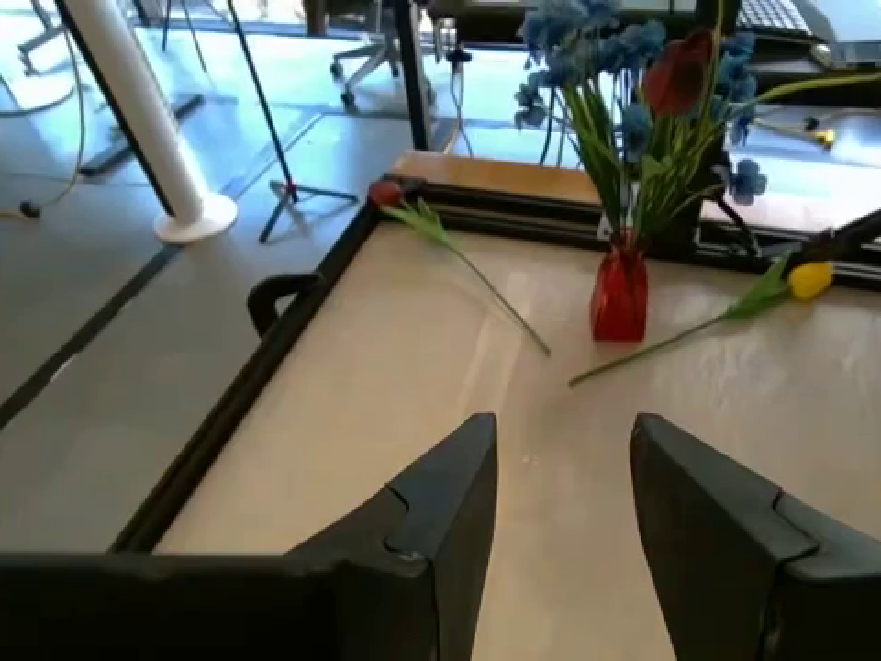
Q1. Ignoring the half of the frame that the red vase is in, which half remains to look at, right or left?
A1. Left

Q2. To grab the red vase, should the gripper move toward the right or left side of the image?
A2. Right

